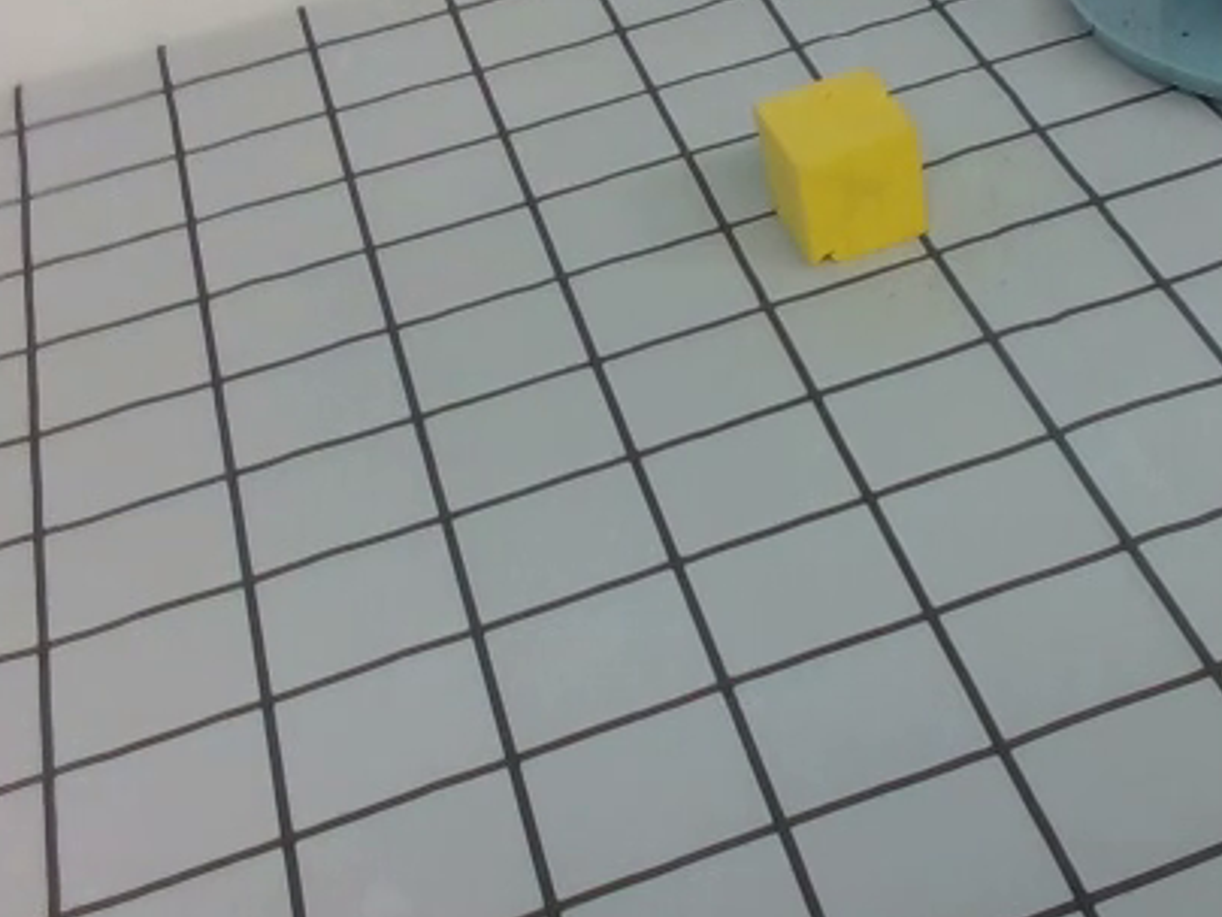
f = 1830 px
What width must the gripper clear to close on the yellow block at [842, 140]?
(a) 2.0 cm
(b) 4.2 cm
b
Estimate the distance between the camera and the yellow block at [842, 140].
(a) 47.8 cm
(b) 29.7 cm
a
